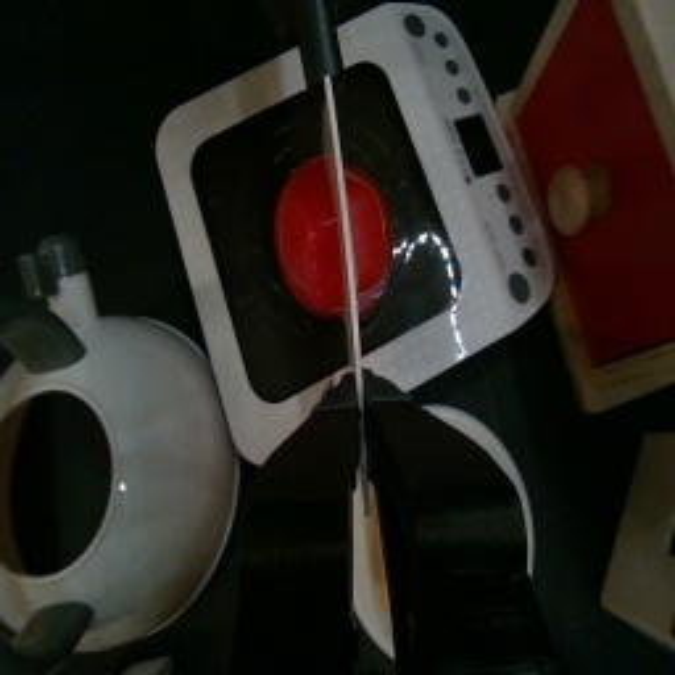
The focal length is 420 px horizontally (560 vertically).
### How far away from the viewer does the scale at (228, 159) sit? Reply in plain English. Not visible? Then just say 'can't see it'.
The camera is 26.4cm from the scale at (228, 159).

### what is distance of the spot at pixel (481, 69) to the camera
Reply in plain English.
I'd say 28.3cm.

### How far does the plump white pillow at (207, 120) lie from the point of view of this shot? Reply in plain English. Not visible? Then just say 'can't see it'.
can't see it

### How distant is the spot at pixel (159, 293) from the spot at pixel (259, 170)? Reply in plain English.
About 9.0cm.

